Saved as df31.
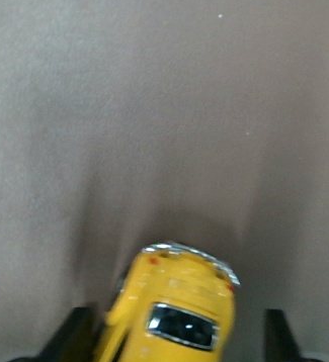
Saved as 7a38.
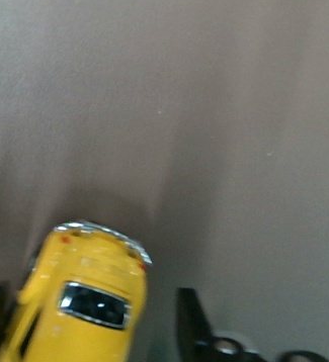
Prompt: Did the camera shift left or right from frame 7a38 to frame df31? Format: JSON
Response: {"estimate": "left"}

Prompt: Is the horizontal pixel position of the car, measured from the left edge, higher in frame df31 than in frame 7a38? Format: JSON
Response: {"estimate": "yes"}

